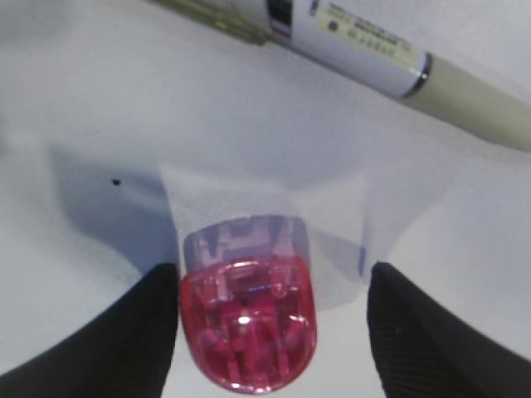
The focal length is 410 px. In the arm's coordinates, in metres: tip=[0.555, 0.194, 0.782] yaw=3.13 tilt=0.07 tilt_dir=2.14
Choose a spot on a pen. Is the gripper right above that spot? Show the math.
Pen: at (365, 46)
Going straight down, the gripper lands at: (273, 292)
Error right in the picture ≈ 0.019 m
Error up in the picture ≈ 0.070 m
Picture right, in the arm's axes = (cos(yaw), sin(yaw)) = (cos(3.13), sin(3.13)) = (-1.000, 0.012)
Picture up, in the arm's axes = (-sin(yaw), cos(yaw)) = (-0.012, -1.000)
Move = error right × picture right + error up × picture up = 0.019 × (-1.000, 0.012) + 0.070 × (-0.012, -1.000) = (-0.020, -0.070) m
Goal = tip + move = (0.555, 0.194) + (-0.020, -0.070) = (0.535, 0.124) m
Distance to move = √((-0.020)² + (-0.070)²) = 0.073 m
Lined up (within 0.02 m)? 0.073 ≥ 0.02, so no
